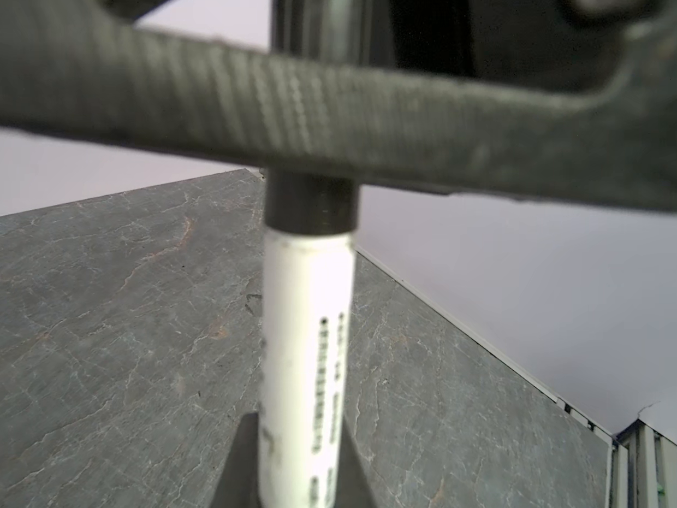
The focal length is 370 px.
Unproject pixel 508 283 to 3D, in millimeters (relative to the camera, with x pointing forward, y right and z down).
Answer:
(612, 250, 38)

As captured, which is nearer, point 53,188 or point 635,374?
point 53,188

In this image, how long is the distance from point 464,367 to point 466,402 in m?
0.056

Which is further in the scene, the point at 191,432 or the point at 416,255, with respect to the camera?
the point at 416,255

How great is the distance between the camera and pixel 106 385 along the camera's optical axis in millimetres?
327

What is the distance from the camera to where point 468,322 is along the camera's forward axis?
66.2 cm

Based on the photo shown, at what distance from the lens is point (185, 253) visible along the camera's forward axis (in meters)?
0.499

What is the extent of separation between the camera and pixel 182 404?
34.5 centimetres

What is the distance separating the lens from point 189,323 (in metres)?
0.415

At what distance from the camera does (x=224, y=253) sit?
0.529 meters

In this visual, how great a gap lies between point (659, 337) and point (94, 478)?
654 mm

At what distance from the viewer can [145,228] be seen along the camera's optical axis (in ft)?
1.647

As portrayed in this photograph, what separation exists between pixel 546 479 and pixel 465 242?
0.986ft

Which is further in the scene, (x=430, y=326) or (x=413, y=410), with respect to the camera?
(x=430, y=326)

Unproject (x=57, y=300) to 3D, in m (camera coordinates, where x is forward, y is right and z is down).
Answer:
(0.366, -0.309, 0.049)

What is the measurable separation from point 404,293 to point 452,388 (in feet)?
0.519

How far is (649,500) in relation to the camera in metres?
0.494
